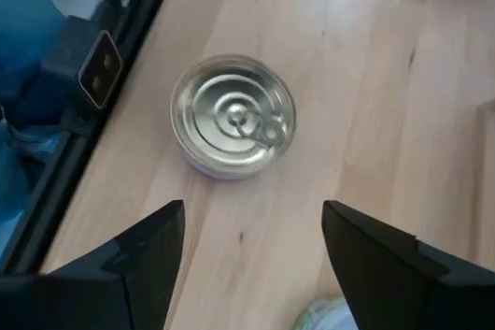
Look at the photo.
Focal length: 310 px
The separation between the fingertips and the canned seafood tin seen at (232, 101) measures 12 cm.
